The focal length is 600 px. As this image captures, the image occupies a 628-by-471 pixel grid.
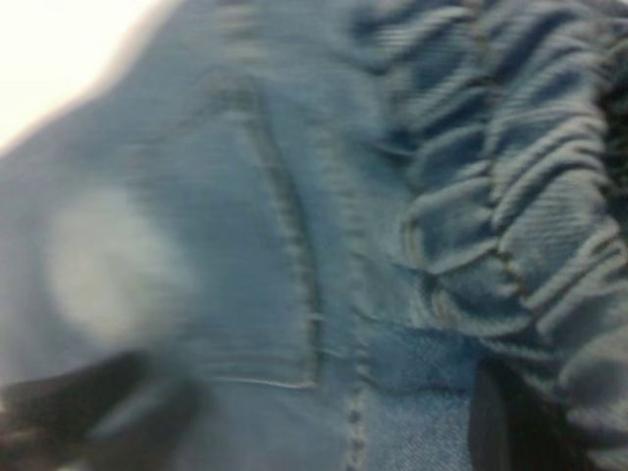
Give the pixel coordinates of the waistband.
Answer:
[510, 196]

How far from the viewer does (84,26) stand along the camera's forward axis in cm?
29.2

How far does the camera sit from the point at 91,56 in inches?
11.51
